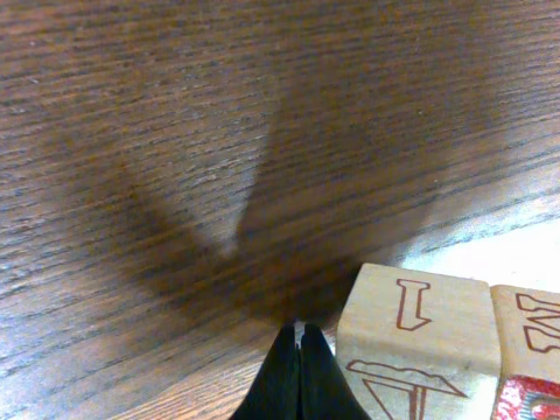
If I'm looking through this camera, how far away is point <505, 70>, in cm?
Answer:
9.8 cm
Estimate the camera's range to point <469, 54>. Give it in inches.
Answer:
3.6 in
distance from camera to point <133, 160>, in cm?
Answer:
7.3 cm
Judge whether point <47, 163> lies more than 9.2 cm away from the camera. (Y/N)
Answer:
N
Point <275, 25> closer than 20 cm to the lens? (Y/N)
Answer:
Y
